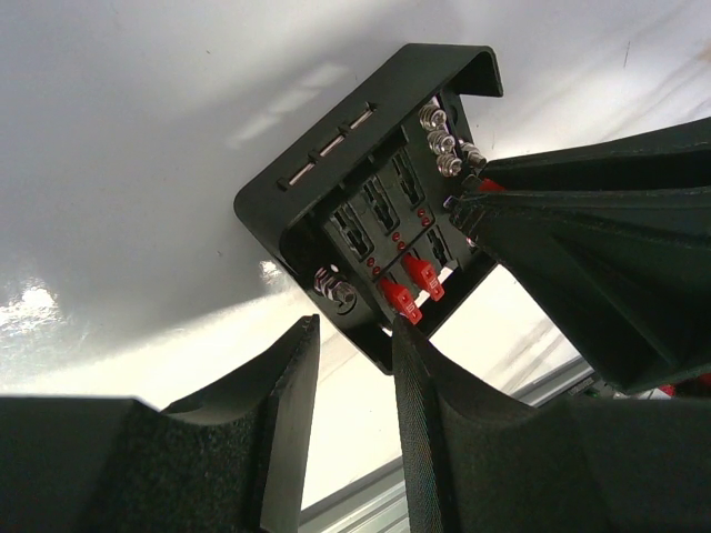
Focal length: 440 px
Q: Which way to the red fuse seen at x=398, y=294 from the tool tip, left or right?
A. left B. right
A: B
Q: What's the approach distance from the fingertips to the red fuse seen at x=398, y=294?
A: 9 millimeters
